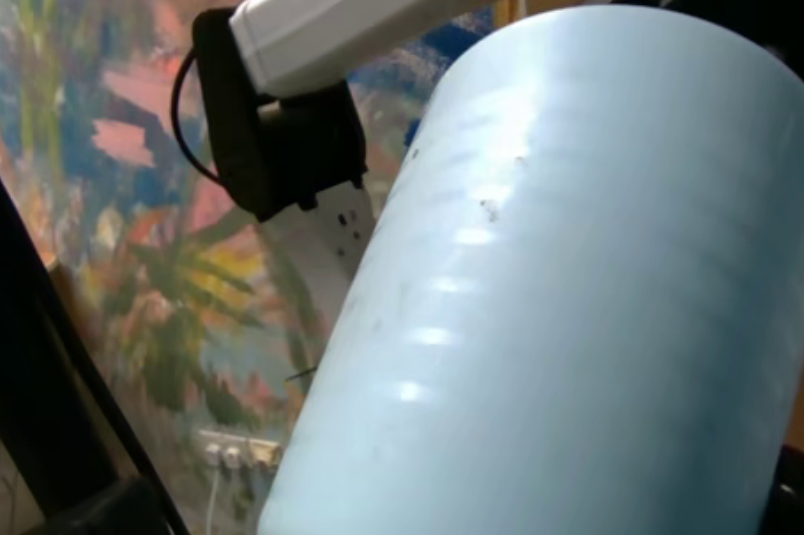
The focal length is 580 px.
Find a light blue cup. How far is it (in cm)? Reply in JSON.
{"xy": [522, 484], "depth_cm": 5.7}
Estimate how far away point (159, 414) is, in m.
1.489
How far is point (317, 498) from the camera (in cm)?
6.4
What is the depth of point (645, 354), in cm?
6.1
